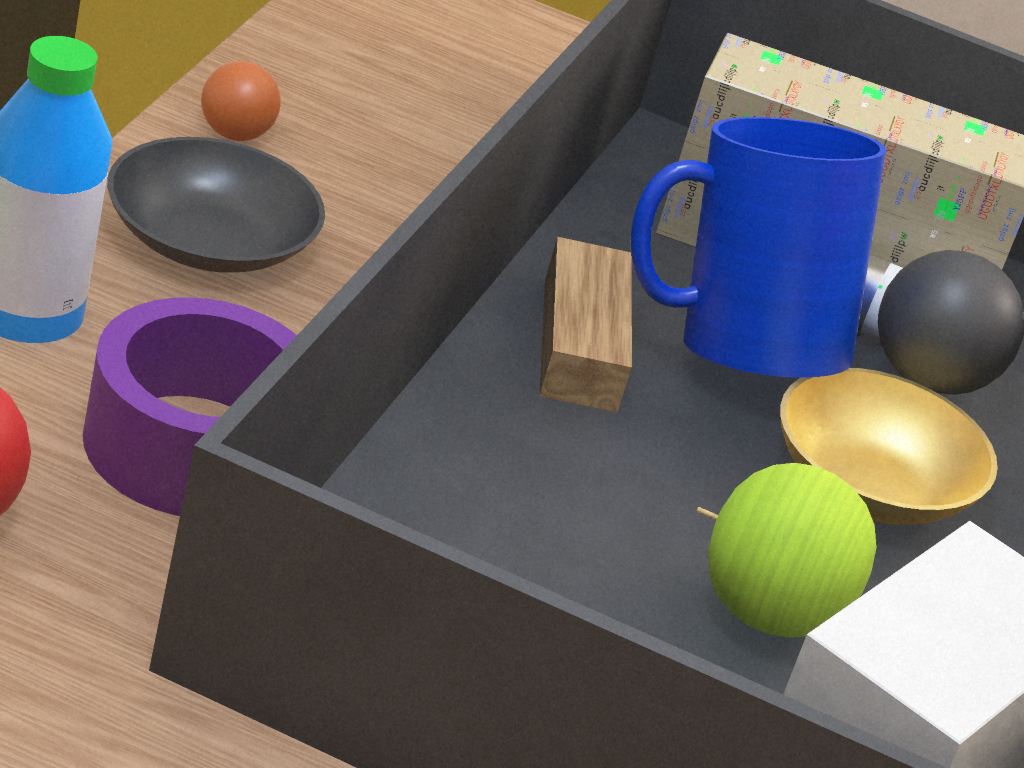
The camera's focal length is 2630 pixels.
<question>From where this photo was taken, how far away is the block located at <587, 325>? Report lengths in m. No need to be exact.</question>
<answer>1.3 metres</answer>
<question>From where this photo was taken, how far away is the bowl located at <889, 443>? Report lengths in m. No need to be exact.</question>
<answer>1.3 metres</answer>
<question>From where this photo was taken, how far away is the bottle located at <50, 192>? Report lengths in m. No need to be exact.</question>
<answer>1.2 metres</answer>
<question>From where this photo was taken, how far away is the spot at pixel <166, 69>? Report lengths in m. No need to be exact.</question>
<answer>3.2 metres</answer>
